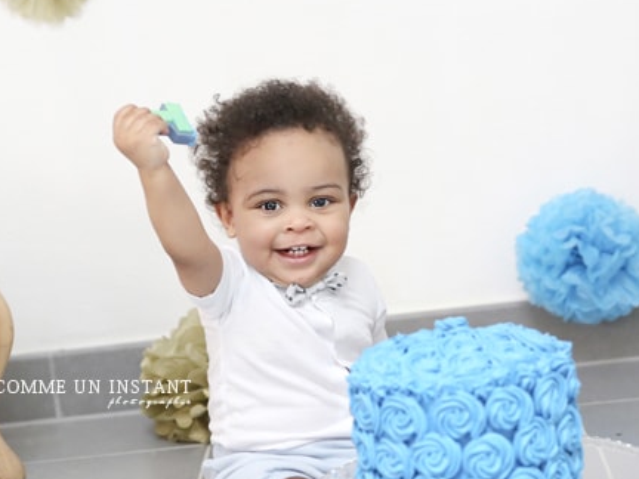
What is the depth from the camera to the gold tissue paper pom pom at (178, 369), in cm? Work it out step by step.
Edges: (189, 310), (191, 443)
Real size across the view ≈ 21.5 cm
Apparent size = √((191 − 189)² + (443 − 310)²) = 133 px
Focal length ≈ 1390 px
Distance from the camera = focal length × real size / apparent size = 1390 × 21.5 / 133 = 224.7 cm
